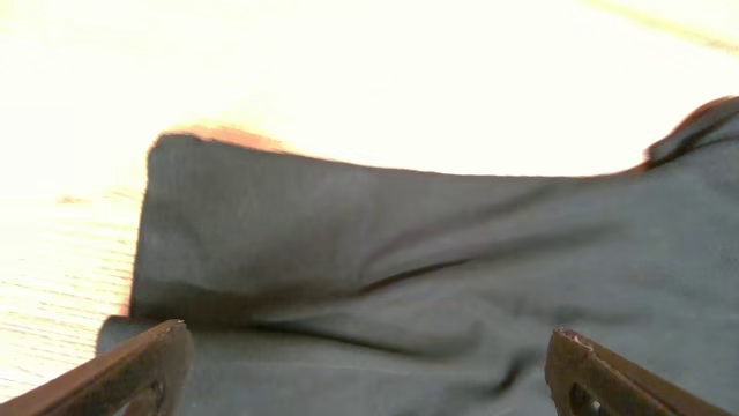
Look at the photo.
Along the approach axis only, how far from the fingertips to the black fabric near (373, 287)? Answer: The black fabric: 157 millimeters.
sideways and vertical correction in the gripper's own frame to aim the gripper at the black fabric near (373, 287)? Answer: The gripper should go 3 millimeters to the right and 105 millimeters down.
